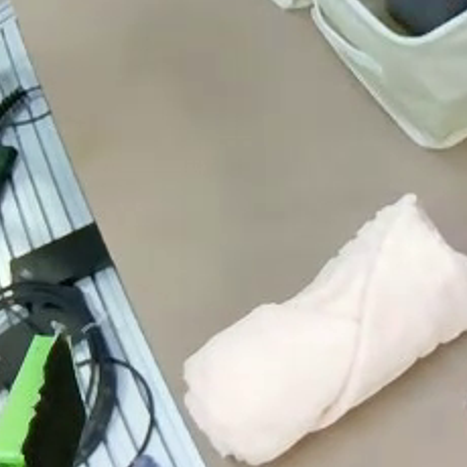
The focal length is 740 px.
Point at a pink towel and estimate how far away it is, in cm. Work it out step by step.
Position in the image: (398, 295)
Endpoints: (208, 435), (452, 250)
Size in pixels = √((452 - 208)² + (435 - 250)²) = 306 px
Real size ≈ 20.8 cm
Depth = focal length · real size / size in pixels = 740 · 20.8 / 306 = 50.3 cm
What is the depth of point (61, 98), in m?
0.787
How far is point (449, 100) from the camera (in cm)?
56.7
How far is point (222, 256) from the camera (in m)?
0.621
